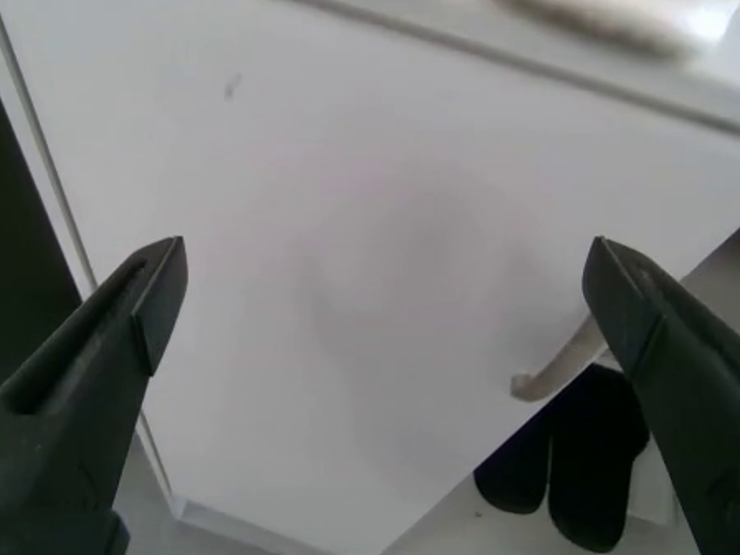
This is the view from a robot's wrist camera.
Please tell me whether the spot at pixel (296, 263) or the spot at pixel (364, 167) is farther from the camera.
I'd go with the spot at pixel (296, 263).
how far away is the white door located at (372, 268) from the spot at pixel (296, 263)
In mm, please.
About 42 millimetres.
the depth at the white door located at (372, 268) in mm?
About 277 millimetres.
